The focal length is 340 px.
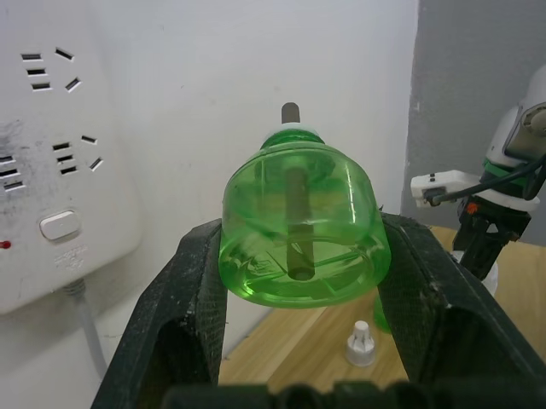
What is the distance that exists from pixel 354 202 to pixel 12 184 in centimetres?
18.1

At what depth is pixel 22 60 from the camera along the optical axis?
16.4 centimetres

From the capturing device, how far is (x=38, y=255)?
0.188 m

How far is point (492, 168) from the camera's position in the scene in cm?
28.7

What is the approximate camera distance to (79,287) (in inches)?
9.08

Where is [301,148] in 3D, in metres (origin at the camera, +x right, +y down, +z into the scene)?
(0.007, -0.014, 0.088)

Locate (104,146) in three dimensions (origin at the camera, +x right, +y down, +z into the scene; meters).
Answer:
(-0.106, -0.035, 0.210)

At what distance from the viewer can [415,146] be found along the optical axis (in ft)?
2.457

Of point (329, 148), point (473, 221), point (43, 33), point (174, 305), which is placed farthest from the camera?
point (473, 221)

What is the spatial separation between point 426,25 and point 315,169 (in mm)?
721

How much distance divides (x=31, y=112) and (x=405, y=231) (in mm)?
187

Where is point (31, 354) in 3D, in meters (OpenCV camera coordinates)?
(-0.159, 0.101, 0.219)

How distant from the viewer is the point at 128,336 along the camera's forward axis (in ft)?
0.196

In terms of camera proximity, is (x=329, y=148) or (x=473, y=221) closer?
(x=329, y=148)

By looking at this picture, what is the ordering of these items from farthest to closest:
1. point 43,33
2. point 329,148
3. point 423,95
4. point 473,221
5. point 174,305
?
point 423,95 > point 473,221 > point 43,33 > point 329,148 > point 174,305

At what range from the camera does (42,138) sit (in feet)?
0.578

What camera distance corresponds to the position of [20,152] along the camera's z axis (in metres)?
0.170

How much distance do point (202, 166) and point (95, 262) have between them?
0.143 metres

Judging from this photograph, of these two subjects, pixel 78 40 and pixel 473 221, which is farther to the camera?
pixel 473 221

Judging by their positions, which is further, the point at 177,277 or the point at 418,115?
the point at 418,115

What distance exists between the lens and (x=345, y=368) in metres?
0.332

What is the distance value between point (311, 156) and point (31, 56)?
169 millimetres
